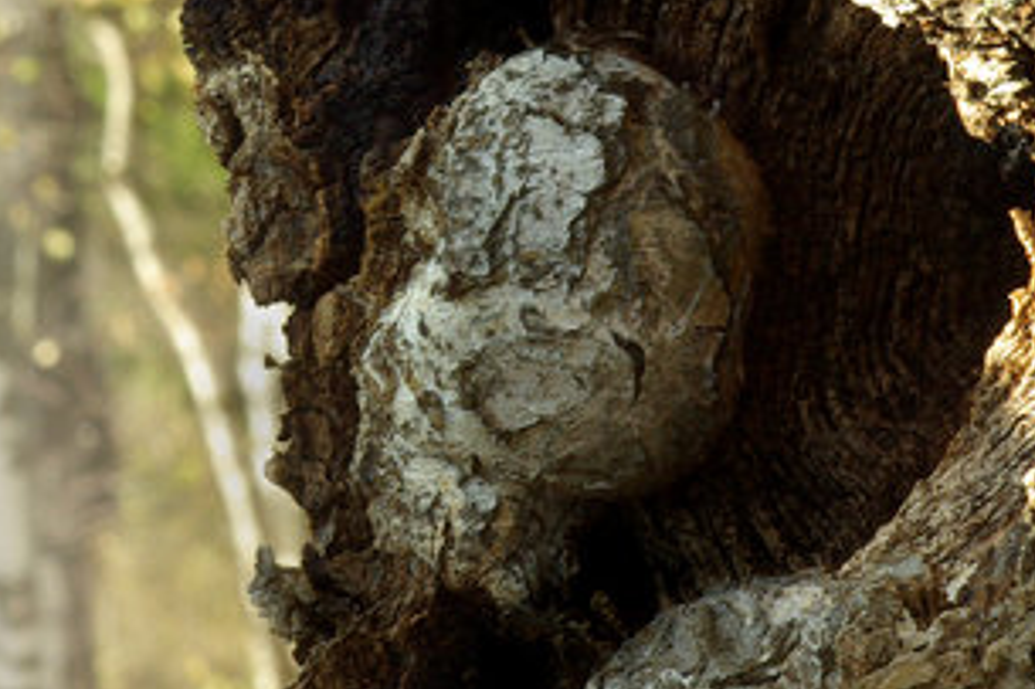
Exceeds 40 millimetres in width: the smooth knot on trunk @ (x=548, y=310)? Yes
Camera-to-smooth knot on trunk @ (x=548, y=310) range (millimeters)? 973 millimetres
